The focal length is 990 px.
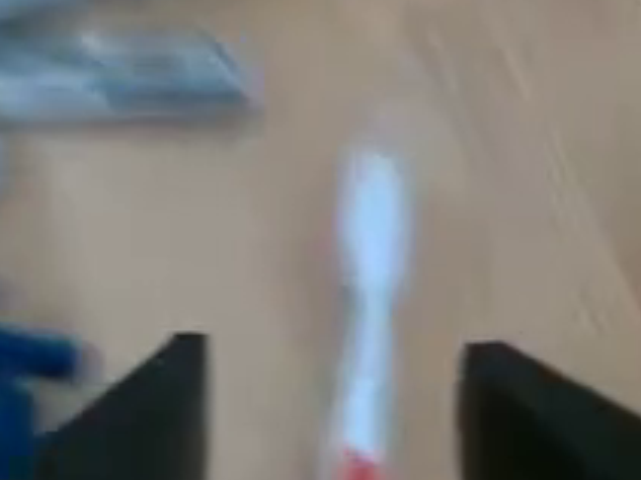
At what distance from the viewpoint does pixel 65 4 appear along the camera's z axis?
24.7cm

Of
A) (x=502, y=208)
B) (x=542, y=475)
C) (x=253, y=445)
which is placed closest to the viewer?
(x=542, y=475)

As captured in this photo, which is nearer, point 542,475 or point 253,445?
point 542,475

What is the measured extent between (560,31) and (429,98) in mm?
51

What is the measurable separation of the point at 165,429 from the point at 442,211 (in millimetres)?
187

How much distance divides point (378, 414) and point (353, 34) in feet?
0.343

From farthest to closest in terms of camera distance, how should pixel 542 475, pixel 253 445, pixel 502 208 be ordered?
pixel 502 208 → pixel 253 445 → pixel 542 475

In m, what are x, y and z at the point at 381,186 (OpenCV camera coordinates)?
(0.015, -0.014, 0.257)

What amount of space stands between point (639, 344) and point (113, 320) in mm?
135

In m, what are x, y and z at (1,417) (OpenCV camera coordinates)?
(-0.069, 0.038, 0.207)

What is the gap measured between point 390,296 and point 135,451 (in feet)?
0.572

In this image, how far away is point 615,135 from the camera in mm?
285

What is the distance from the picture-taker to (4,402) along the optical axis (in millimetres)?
208

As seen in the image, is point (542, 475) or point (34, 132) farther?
point (34, 132)

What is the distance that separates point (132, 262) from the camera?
231 mm

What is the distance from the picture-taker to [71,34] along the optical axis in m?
0.244

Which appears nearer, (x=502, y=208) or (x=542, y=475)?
(x=542, y=475)

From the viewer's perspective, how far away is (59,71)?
0.780ft

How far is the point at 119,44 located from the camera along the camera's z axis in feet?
0.810

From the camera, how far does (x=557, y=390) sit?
0.294ft

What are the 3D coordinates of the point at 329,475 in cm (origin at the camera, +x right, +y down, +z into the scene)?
(0.1, 5.3, 22.7)

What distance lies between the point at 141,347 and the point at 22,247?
0.036 m

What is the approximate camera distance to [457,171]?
0.266m
